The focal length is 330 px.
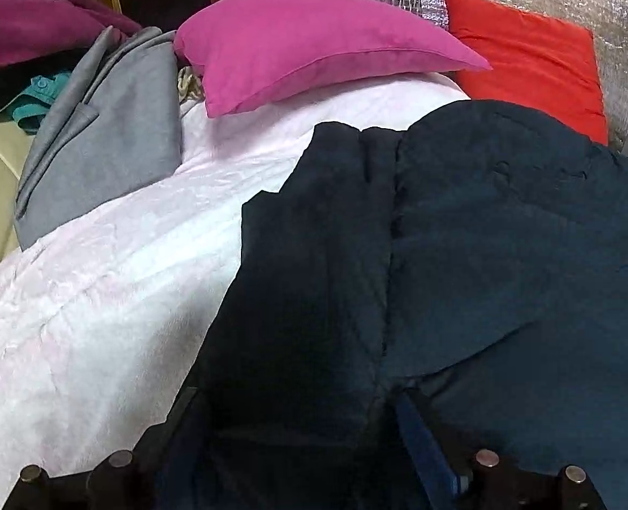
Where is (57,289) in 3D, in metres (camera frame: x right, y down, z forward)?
(-0.229, 0.021, 0.230)

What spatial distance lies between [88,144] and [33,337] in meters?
0.30

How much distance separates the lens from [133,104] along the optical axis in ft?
1.32

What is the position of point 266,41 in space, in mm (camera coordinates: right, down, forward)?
(-51, -253, 326)

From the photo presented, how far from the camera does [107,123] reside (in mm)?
386

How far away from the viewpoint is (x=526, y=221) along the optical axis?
0.15 metres

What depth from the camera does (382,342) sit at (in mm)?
122

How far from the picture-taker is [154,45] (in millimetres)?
449

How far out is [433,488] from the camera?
0.07 meters

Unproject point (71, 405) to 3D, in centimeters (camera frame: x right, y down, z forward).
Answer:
(-14.8, 8.5, 14.6)

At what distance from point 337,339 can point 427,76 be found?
0.49 metres

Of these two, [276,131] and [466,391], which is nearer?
[466,391]

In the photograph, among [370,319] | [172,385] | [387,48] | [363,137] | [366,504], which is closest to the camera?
[366,504]

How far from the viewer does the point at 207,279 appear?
8.08 inches

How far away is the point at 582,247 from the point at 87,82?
2.014 ft

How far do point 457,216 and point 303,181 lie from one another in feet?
0.31

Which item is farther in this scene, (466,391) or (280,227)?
(280,227)

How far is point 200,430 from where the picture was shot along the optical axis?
0.09 metres

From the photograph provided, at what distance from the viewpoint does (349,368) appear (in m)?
0.12

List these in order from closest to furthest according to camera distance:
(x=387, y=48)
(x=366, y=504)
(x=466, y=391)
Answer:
1. (x=366, y=504)
2. (x=466, y=391)
3. (x=387, y=48)

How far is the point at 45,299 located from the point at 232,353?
230mm

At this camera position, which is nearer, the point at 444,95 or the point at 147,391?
the point at 147,391
